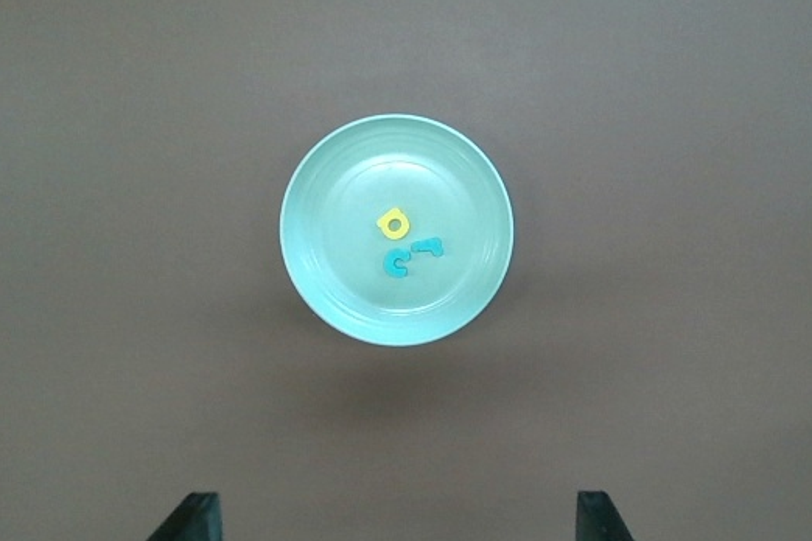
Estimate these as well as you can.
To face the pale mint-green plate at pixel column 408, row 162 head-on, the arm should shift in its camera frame up.
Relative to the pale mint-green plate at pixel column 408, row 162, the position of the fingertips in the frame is lower.
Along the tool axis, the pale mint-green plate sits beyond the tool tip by 367 millimeters.
